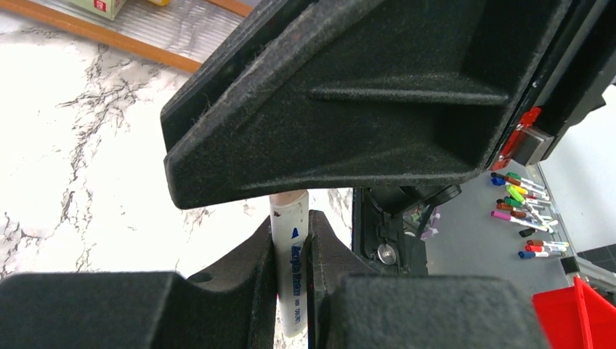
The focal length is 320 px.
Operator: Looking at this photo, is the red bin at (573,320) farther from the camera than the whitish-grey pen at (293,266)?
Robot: Yes.
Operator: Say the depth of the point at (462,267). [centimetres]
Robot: 49.1 centimetres.
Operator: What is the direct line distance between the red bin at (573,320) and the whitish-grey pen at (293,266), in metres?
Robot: 0.548 metres.
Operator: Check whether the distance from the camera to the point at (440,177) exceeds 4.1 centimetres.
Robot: Yes.
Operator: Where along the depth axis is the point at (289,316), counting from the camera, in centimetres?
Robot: 12.8 centimetres.
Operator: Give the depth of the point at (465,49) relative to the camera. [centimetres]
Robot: 7.7 centimetres.
